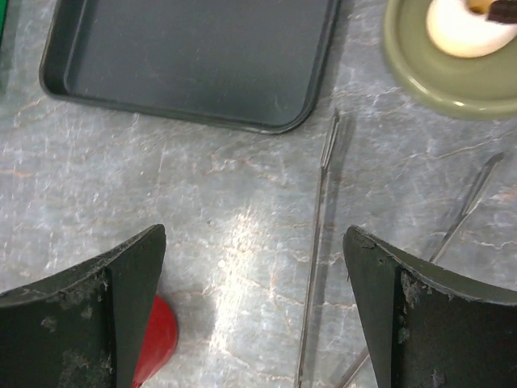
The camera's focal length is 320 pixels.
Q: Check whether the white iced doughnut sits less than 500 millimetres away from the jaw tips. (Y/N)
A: Y
